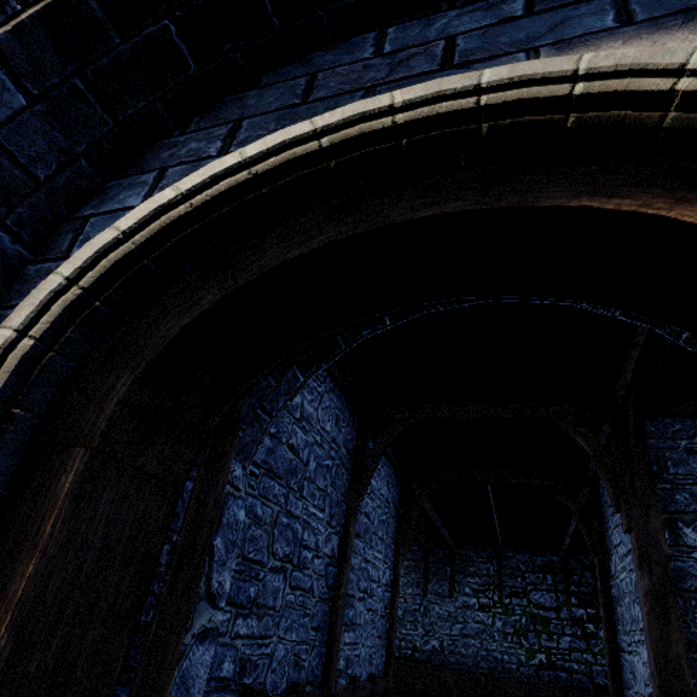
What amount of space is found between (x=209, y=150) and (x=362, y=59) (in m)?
0.60

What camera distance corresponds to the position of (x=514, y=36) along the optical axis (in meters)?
1.40

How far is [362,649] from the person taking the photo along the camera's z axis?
688 cm

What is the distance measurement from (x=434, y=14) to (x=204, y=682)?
3070 millimetres

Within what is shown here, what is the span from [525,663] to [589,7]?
58.2 feet

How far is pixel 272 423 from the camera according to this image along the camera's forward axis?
9.41 ft

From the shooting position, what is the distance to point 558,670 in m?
13.6

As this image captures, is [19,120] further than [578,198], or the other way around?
[19,120]

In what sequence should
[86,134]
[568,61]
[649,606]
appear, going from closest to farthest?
1. [568,61]
2. [86,134]
3. [649,606]

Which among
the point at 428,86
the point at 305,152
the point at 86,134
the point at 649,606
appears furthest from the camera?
the point at 649,606

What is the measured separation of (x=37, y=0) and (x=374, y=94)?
980mm

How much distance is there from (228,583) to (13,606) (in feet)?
5.67

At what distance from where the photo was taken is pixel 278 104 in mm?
1634

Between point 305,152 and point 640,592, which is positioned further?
point 640,592

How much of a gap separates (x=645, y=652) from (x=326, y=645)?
4.15m

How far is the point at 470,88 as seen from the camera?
3.56 feet

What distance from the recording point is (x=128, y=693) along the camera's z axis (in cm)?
166

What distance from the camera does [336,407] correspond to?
6.55 meters

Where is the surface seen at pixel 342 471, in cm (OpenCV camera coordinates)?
(-8, 184, 659)

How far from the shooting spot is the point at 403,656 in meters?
15.2

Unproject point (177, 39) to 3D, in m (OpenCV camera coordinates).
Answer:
(-0.56, -1.01, 1.62)

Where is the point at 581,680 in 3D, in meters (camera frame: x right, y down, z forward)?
(7.36, 10.51, 13.24)

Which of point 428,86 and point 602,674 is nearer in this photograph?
point 428,86
